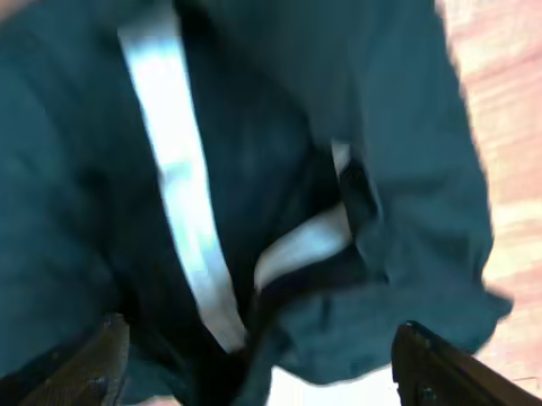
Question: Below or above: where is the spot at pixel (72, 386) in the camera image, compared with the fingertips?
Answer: The spot at pixel (72, 386) appears below the fingertips in the camera image.

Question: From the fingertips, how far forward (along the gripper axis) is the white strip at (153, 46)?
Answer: Around 0.161 meters to go.

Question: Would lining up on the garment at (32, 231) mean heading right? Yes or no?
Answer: No.

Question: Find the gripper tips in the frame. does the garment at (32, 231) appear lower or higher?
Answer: The garment at (32, 231) is higher in the frame.

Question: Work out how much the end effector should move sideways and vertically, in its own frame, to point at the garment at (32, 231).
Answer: In the tool frame, pointing the fingers straight at the garment at (32, 231) calls for a shift of 0.149 meters left and 0.047 meters down.

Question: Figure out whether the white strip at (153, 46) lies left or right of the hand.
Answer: Left, that's it.

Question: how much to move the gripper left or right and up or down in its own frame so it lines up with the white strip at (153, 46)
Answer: It's 0.065 meters left and 0.061 meters up in the gripper's frame.

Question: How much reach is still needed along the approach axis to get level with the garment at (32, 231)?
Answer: 0.131 meters forward.

